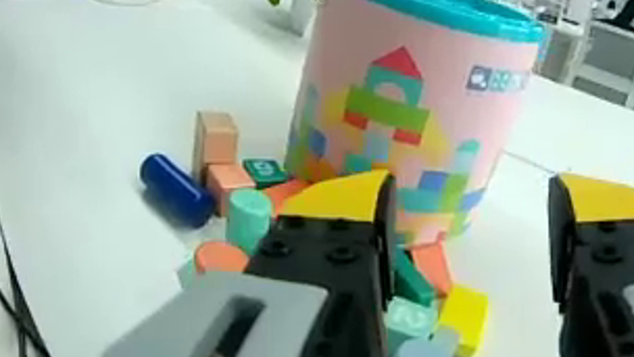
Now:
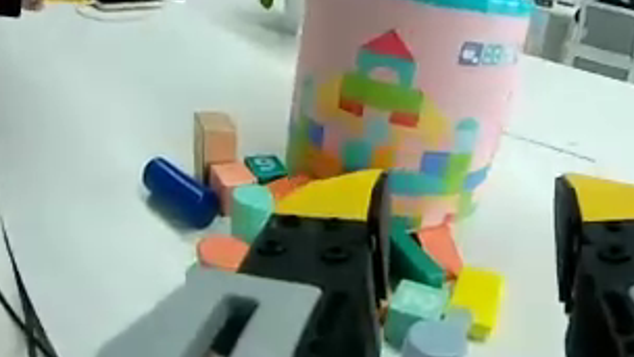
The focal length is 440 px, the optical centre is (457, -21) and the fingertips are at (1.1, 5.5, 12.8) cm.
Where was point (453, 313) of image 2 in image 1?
[441, 332]
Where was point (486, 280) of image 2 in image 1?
[474, 300]
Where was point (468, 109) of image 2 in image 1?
[470, 131]
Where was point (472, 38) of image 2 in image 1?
[481, 63]
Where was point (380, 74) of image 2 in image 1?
[387, 90]
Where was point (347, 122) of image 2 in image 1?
[350, 134]
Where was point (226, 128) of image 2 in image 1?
[227, 129]
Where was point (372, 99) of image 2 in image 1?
[377, 114]
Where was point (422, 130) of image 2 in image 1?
[424, 149]
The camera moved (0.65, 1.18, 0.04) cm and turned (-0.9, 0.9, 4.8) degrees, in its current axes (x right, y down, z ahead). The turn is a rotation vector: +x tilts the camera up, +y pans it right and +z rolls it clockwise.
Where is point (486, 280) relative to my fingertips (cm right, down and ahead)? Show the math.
Match in image 1: (474, 300)
Lens distortion: too large to triangulate
Depth ≈ 24.5 cm
Right of the camera ≈ 2.0 cm
Down from the camera ≈ 20.3 cm
Offset = (right, down, depth) − fingertips = (2.0, 20.3, 24.5) − (1.1, 5.5, 12.8) = (0.9, 14.8, 11.7) cm
Between the fingers? no
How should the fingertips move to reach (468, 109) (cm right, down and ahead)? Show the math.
Match in image 1: (470, 131)
Lens distortion: too large to triangulate
Depth ≈ 32.1 cm
Right of the camera ≈ 0.8 cm
Down from the camera ≈ 9.8 cm
Offset = (right, down, depth) − fingertips = (0.8, 9.8, 32.1) − (1.1, 5.5, 12.8) = (-0.3, 4.3, 19.3) cm
Between the fingers? no
